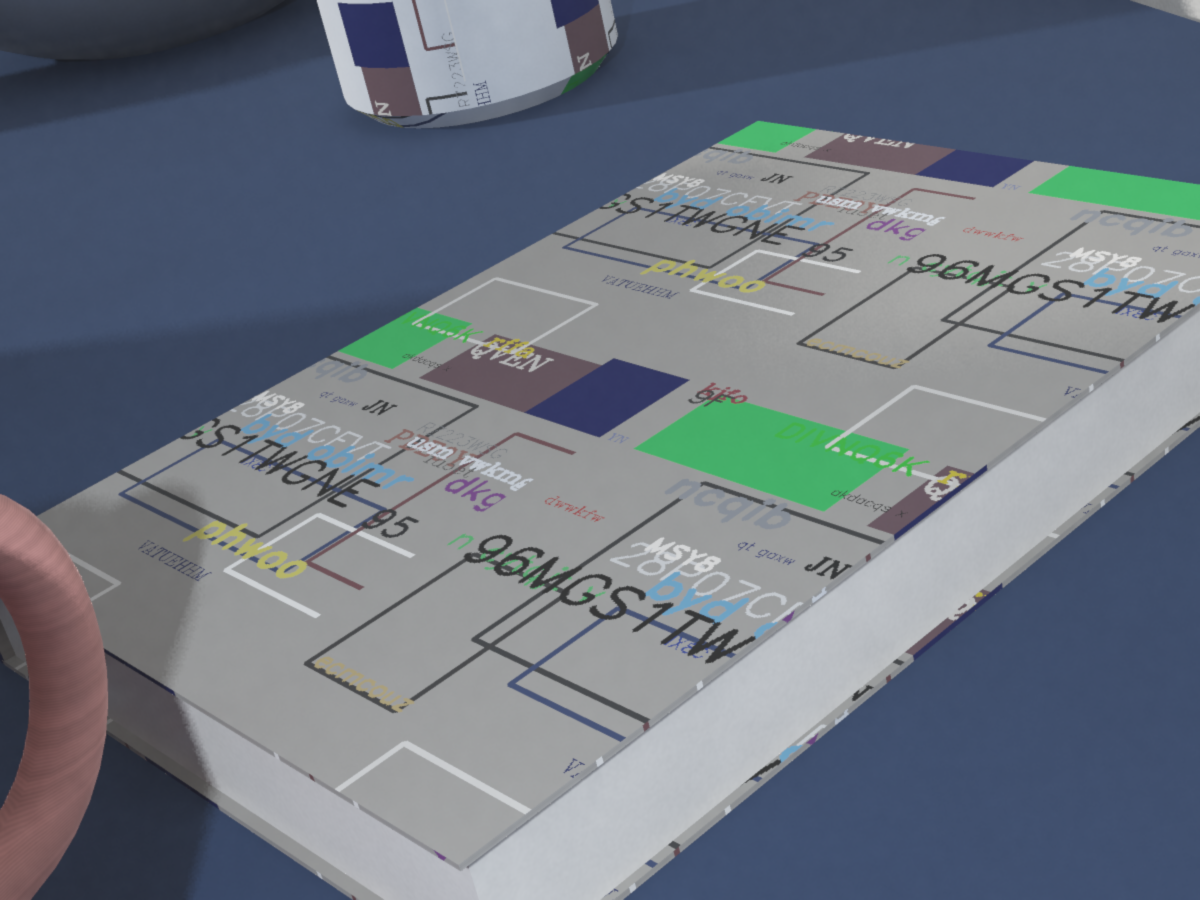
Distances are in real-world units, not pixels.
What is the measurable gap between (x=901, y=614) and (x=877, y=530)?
0.047ft

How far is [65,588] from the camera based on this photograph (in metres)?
0.24

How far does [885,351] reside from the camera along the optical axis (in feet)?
1.03

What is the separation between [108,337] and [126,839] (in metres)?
0.20

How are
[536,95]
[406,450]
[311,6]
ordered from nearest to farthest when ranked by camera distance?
[406,450] < [536,95] < [311,6]

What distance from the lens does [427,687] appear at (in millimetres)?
256

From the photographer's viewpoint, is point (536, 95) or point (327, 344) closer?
point (327, 344)

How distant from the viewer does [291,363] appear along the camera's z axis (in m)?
0.41

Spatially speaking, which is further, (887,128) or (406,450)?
(887,128)

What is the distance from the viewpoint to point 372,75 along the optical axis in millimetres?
527

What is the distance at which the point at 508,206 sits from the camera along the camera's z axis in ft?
1.54

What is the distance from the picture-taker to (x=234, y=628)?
0.918 feet

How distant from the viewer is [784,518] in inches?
10.81

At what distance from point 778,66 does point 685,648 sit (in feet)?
0.98

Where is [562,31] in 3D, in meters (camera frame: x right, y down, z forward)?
(-0.010, -0.113, 0.523)

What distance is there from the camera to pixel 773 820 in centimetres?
25.1

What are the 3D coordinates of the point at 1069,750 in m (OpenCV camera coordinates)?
(0.061, 0.039, 0.251)

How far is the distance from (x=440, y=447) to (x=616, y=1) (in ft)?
1.06

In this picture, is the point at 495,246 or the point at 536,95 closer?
the point at 495,246

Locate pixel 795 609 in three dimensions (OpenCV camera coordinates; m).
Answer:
(0.026, 0.021, 0.254)

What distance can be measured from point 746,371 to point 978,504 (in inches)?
2.08

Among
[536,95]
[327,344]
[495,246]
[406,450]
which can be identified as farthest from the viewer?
[536,95]

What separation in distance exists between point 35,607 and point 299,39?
43.5 centimetres
